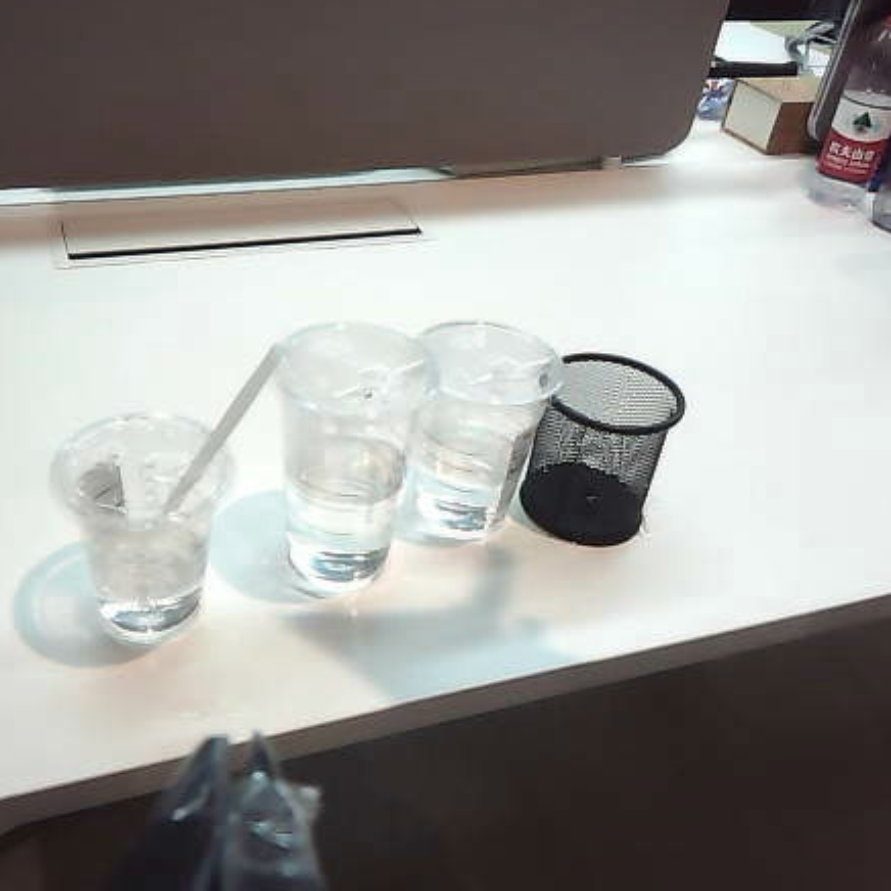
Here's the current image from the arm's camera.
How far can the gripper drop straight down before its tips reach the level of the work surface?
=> 34.0cm
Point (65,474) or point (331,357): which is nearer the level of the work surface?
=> Point (65,474)
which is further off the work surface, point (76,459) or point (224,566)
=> Point (76,459)
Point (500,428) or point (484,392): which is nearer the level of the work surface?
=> Point (500,428)
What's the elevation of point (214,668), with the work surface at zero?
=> 0.0cm
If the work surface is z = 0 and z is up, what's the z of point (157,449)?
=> 10.2cm
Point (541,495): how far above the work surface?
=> 2.1cm
